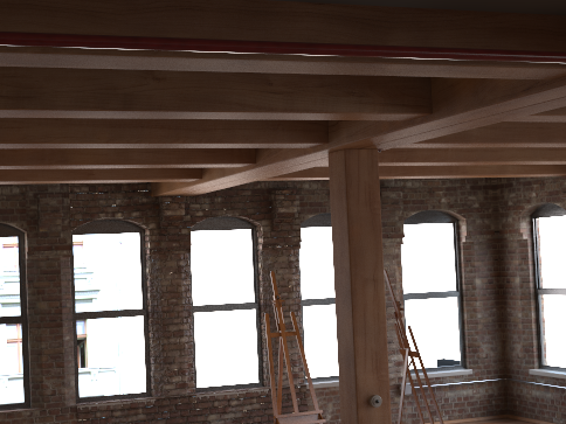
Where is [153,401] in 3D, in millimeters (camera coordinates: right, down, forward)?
(-1540, 2256, 12230)

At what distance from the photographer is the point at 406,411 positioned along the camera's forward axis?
44.6 ft

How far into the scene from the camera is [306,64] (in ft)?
15.5

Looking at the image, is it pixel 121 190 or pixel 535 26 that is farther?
pixel 121 190

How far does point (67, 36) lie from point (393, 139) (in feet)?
14.1

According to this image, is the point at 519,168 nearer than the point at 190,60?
No

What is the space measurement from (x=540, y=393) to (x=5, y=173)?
7.57 m

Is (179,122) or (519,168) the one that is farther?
(519,168)

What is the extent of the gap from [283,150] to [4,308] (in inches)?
185

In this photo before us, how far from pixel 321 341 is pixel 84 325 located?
3100mm

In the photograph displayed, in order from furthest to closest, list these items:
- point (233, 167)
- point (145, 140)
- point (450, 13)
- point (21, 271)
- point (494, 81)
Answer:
1. point (21, 271)
2. point (233, 167)
3. point (145, 140)
4. point (494, 81)
5. point (450, 13)

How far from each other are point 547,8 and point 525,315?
30.6 ft

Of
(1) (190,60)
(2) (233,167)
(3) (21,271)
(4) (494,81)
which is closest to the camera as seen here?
(1) (190,60)

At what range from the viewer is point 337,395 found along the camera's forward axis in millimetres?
13223

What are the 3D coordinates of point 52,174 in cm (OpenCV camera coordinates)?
(-226, -37, 1001)

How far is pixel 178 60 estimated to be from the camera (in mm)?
4464

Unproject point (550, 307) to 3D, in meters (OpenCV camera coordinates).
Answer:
(3.44, 1.24, 13.63)

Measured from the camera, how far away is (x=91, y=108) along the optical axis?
226 inches

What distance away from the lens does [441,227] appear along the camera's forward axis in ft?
46.6

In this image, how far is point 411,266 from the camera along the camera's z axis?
13980mm

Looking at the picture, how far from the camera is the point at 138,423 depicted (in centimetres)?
1214

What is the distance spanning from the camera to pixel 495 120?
22.3 ft

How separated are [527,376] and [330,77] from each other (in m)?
8.56
